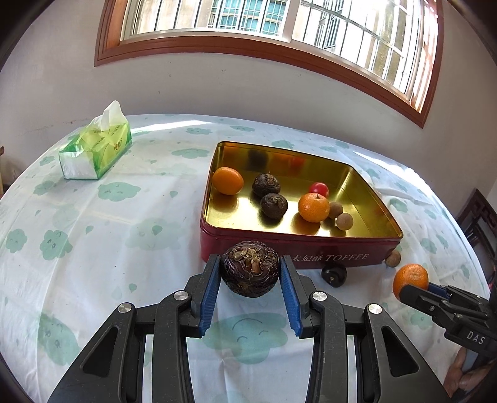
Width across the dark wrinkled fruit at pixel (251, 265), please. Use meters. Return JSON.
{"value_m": 0.035}
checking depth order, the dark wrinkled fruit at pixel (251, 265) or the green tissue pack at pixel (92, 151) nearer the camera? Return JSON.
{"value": "dark wrinkled fruit"}
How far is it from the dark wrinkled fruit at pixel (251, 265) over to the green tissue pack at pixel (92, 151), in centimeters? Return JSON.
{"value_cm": 28.2}
